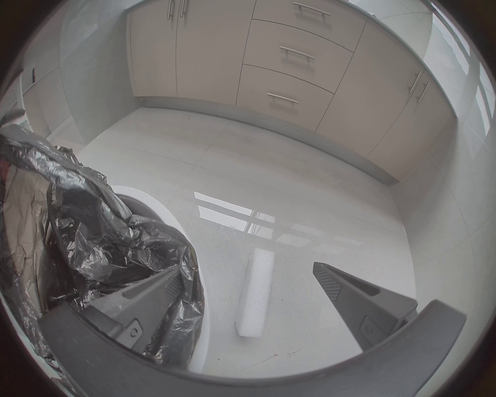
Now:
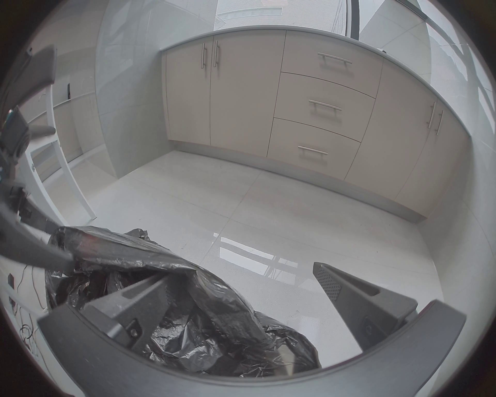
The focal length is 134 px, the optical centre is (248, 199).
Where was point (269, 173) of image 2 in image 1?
[239, 123]
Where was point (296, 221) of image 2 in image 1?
[262, 167]
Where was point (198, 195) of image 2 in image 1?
[164, 146]
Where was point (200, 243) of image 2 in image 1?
[165, 190]
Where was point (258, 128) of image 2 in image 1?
[227, 75]
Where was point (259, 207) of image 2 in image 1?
[225, 153]
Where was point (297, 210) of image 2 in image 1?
[264, 157]
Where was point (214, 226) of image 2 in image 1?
[179, 173]
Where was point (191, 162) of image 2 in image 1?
[158, 116]
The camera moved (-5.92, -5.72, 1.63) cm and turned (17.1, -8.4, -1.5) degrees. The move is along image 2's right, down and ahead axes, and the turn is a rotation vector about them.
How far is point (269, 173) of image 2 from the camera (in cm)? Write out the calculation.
In image 1: (239, 123)
Lens distortion: too large to triangulate
Estimated depth ≈ 82.3 cm
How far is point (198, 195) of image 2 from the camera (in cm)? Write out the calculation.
In image 1: (164, 146)
Lens distortion: too large to triangulate
Estimated depth ≈ 59.8 cm
